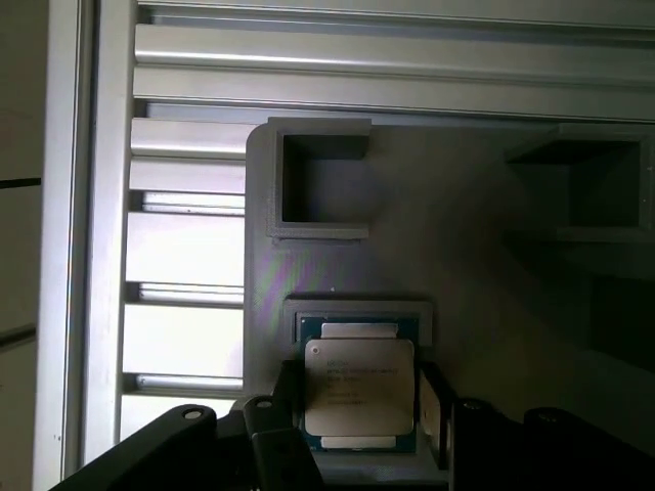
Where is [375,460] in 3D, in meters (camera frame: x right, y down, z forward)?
(0.018, 0.083, 0.158)

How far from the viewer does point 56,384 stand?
0.564 ft

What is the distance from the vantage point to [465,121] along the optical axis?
17.5 centimetres

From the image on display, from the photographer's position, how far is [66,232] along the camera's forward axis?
17.1 centimetres

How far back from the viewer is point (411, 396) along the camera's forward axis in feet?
0.509

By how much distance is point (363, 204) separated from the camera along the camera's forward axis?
0.544 ft

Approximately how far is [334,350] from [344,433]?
0.033 m

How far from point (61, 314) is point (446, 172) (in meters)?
0.174

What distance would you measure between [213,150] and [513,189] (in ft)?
0.416

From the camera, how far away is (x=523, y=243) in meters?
0.167

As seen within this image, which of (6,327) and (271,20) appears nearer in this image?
(271,20)

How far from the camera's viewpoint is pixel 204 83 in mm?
171

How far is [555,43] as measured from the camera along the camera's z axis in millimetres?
174

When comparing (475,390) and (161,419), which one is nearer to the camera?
(161,419)

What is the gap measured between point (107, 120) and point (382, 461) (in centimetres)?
18.2

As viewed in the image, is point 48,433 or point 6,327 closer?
point 48,433

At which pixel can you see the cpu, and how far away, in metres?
(358, 384), 0.155 metres

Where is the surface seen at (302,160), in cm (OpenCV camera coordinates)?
(-1.0, -3.6, 16.3)
